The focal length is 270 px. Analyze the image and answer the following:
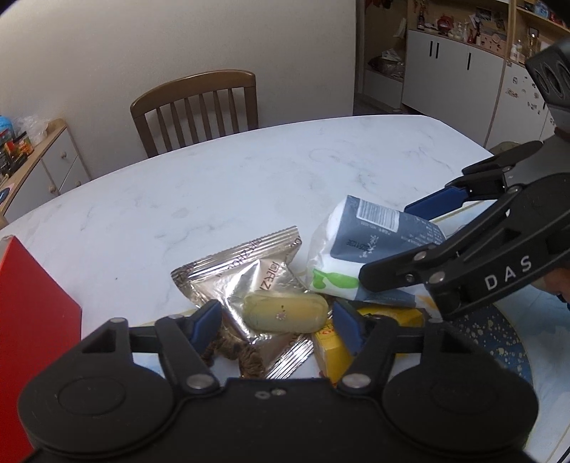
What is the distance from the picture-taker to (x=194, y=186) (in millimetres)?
310

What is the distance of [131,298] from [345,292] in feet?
0.603

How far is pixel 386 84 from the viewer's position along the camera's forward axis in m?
2.341

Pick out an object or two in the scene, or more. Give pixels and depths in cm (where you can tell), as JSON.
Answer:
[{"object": "yellow box", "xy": [338, 349]}, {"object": "white marble table", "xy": [249, 178], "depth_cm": 30.9}, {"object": "blue speckled mat", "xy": [499, 342]}, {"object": "silver foil packet", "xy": [246, 271], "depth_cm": 17.0}]

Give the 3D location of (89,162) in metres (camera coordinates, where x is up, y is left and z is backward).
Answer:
(0.310, 0.778, -0.819)

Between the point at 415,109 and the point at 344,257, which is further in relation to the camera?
the point at 415,109

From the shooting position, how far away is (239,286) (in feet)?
0.541

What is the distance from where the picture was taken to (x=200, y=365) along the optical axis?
2.55 inches

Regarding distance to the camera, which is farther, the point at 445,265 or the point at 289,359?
the point at 289,359

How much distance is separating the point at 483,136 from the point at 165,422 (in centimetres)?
249.3

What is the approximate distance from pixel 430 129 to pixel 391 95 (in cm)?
253.3

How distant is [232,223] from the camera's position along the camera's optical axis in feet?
0.848

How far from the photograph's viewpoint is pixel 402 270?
120 millimetres

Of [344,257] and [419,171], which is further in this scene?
[419,171]

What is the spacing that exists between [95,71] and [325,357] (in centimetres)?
107.0

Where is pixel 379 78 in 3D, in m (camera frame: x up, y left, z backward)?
(1.817, -1.110, -2.394)

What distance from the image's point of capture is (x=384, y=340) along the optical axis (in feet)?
0.257

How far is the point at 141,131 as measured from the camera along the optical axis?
2.462ft
